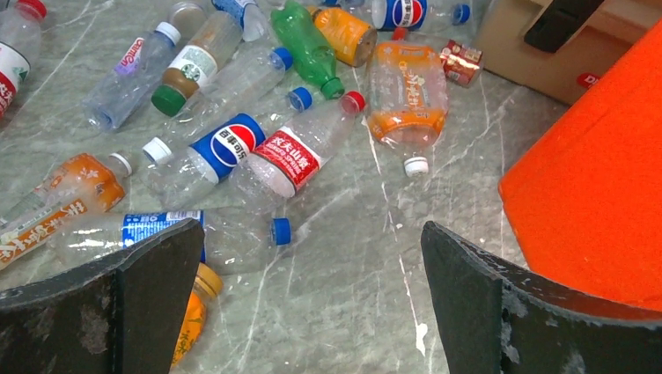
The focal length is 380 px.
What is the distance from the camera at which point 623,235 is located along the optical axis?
35.8 centimetres

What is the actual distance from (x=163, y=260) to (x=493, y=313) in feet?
0.299

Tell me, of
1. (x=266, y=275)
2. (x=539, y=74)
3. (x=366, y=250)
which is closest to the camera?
(x=266, y=275)

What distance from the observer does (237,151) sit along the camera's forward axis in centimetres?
43.7

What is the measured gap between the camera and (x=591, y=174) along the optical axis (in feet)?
1.261

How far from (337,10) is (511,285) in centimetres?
57.2

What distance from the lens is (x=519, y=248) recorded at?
1.643 feet

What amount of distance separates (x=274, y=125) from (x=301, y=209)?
0.404 ft

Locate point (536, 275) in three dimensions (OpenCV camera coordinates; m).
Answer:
(0.049, 0.021, 0.091)

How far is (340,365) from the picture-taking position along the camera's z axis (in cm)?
40.1

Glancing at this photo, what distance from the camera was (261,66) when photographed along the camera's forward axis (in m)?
0.515

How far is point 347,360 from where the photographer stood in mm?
405

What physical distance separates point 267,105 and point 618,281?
0.450m

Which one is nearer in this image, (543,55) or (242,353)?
(242,353)

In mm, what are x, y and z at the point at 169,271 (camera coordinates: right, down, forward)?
(-51, 26, 118)

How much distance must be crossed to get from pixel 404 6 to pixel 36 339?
2.136 feet

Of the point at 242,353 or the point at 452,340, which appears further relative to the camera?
the point at 242,353

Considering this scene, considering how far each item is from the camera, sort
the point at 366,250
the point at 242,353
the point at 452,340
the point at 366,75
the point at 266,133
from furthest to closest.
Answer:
the point at 366,75
the point at 266,133
the point at 366,250
the point at 242,353
the point at 452,340

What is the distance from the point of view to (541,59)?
0.580 metres

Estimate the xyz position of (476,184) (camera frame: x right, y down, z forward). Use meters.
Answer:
(0.205, -0.004, 0.536)

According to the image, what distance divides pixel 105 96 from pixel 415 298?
0.451 m

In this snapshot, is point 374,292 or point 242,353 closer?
point 242,353

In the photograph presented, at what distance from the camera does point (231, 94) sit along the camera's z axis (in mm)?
499
